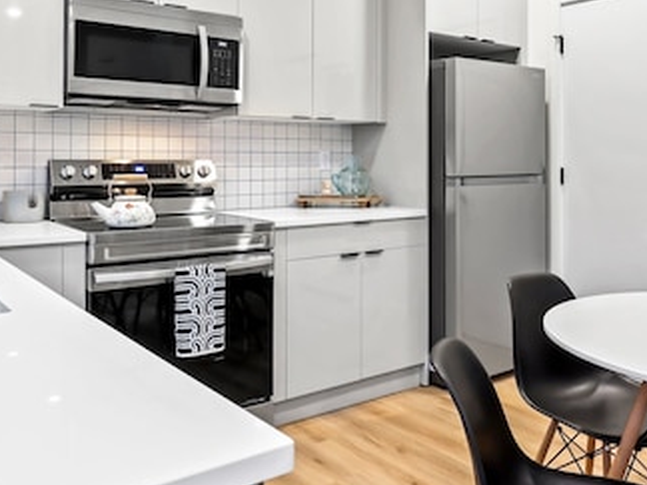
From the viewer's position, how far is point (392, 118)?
365cm

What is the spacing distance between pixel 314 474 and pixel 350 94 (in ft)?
6.08

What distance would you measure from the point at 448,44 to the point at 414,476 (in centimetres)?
222

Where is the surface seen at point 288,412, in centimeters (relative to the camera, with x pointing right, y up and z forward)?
(-15, -74, 323)

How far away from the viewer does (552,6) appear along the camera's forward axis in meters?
3.66

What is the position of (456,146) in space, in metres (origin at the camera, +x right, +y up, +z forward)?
(0.67, 0.49, 3.39)

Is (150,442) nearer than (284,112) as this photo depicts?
Yes

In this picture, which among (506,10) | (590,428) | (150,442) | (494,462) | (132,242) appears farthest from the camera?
(506,10)

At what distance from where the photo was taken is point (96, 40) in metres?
2.76

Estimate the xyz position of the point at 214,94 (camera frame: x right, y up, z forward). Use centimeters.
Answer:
(-48, 67, 305)

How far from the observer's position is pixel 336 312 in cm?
327

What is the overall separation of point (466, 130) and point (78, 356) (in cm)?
270

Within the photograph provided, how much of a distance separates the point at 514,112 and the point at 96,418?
3.18m

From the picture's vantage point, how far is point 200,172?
338 centimetres

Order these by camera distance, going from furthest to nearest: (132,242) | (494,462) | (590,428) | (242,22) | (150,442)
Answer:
(242,22) > (132,242) > (590,428) > (494,462) > (150,442)

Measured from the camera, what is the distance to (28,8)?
2.64 metres

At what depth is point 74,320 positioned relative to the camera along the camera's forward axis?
1257 mm

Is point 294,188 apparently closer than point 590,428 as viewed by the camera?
No

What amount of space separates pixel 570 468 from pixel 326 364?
45.0 inches

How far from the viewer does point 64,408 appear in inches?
32.5

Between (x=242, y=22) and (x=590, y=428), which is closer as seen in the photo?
(x=590, y=428)

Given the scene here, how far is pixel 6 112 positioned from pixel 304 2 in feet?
4.73

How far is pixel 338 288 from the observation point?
3.26 meters
